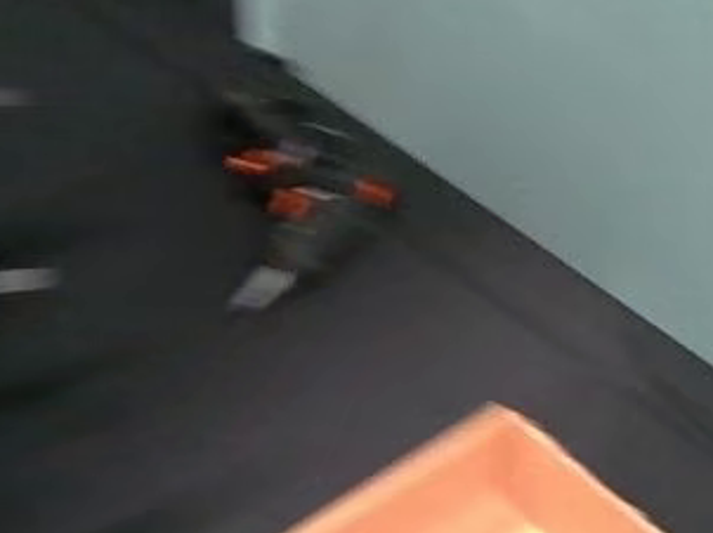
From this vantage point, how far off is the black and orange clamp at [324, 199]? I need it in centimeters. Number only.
45.6
